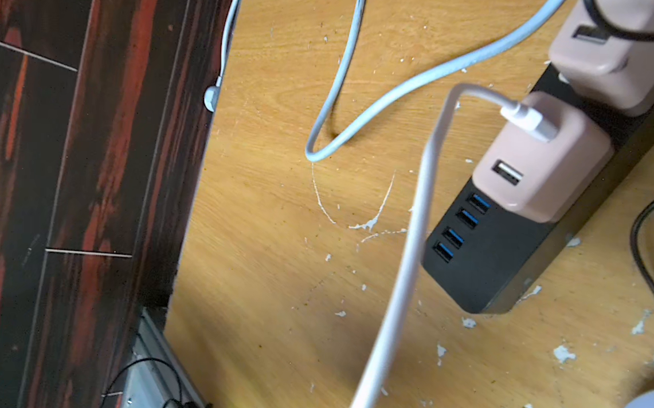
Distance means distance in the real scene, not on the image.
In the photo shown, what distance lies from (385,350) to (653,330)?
0.16 meters

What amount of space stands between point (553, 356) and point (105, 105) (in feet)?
1.81

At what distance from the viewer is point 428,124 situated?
271 mm

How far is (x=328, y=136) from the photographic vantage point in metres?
0.34

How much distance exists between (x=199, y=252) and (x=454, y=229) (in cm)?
37.2

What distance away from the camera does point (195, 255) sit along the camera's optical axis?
0.50 m

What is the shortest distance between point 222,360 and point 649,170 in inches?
15.48

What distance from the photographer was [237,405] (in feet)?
1.26

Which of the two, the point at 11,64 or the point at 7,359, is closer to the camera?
the point at 11,64

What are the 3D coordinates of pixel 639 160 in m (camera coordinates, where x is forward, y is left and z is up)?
(0.185, -0.142, 0.018)

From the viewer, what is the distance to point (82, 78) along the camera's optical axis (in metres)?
0.48

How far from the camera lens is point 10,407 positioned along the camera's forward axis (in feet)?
1.68

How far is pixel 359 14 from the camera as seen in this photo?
0.33 m

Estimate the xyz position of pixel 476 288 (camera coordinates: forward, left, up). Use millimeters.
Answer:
(195, -74, -40)

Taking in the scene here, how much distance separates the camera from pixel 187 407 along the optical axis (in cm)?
43.2

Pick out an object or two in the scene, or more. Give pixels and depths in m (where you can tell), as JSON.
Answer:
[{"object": "black cable", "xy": [634, 241]}, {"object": "black power strip", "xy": [505, 253], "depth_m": 0.190}, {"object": "white cable", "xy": [396, 290]}, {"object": "pink charger", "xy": [545, 153], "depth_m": 0.145}]

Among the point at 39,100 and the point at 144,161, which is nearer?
the point at 39,100

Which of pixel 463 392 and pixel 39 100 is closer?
pixel 463 392
